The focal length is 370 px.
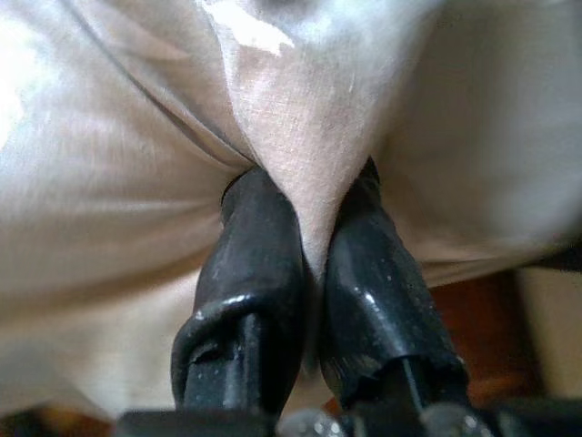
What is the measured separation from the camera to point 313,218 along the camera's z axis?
0.06 meters

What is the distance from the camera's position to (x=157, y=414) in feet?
0.17

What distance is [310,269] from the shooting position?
0.06m

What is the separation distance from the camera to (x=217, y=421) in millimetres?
51

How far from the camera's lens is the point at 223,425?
50mm
